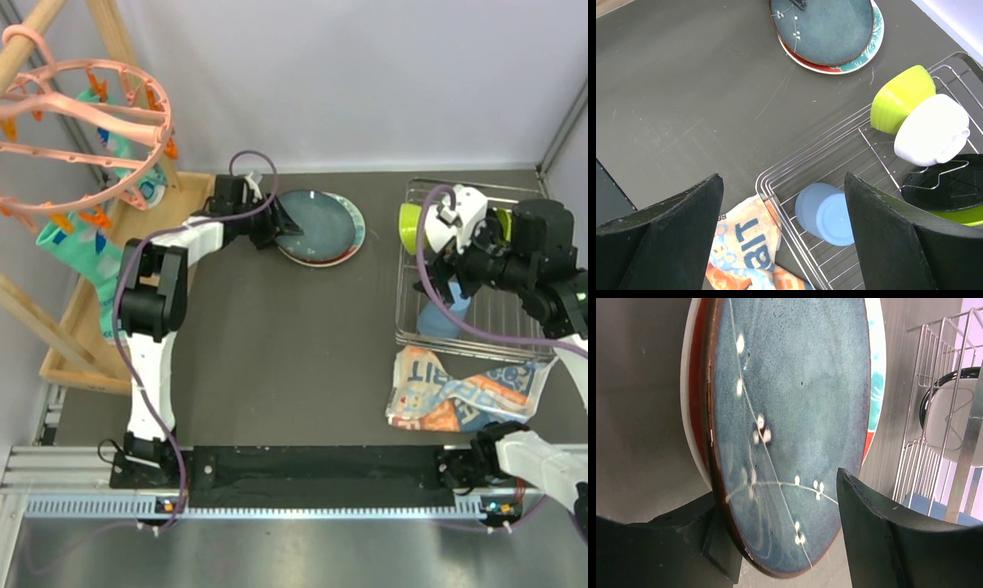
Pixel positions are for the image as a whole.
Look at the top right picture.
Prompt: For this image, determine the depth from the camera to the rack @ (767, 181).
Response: around 17.0 in

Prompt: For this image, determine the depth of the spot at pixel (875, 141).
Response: around 18.0 in

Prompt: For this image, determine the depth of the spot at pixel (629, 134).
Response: around 17.1 in

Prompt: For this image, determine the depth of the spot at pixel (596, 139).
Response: around 16.9 in

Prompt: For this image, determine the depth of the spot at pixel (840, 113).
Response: around 18.2 in

